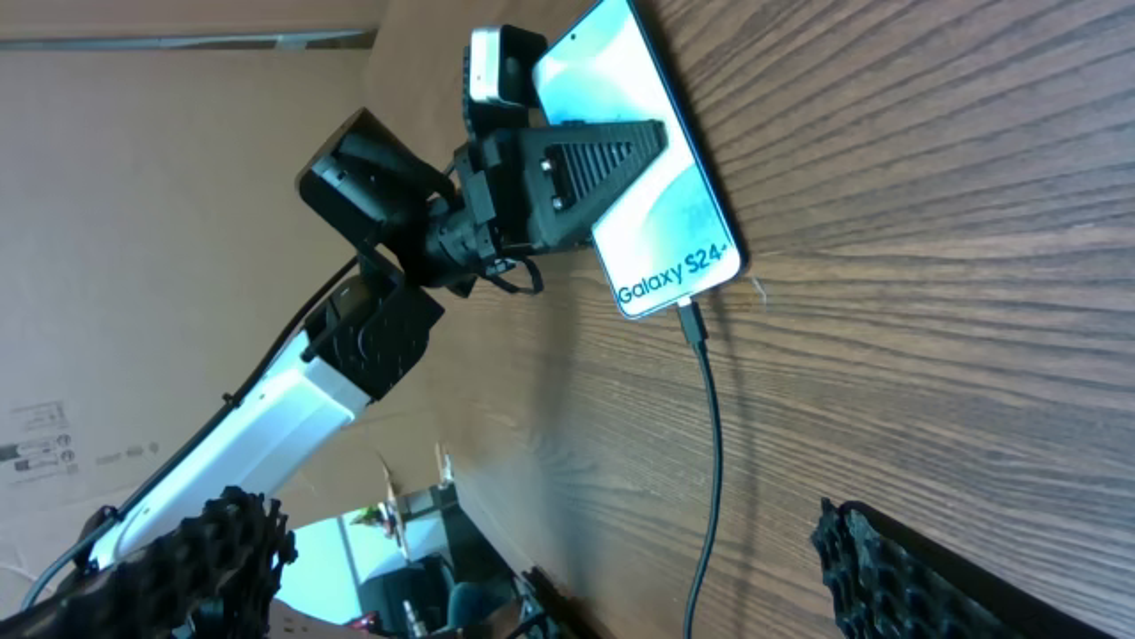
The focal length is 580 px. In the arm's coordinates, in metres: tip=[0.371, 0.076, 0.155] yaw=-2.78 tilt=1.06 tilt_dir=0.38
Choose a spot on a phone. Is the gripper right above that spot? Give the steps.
Phone: pixel (667, 249)
Spot straight below the gripper: (1058, 320)
Offset right in the picture ≈ -0.152 m
Offset up in the picture ≈ -0.020 m (measured parallel to the ground, though from here the point appears above the landing spot)
Picture right, in the arm's axes = (cos(yaw), sin(yaw)) = (cos(-2.78), sin(-2.78)) = (-0.935, -0.354)
Picture up, in the arm's axes = (-sin(yaw), cos(yaw)) = (0.354, -0.935)
Move = offset right × picture right + offset up × picture up = -0.152 × (-0.935, -0.354) + (-0.020) × (0.354, -0.935) = (0.135, 0.073) m
Target = tip + move = (0.371, 0.076) + (0.135, 0.073) = (0.506, 0.149) m
Length of the move = √(0.135² + 0.073²) = 0.153 m
Lined up (within 0.02 m)? 0.153 ≥ 0.02, so no
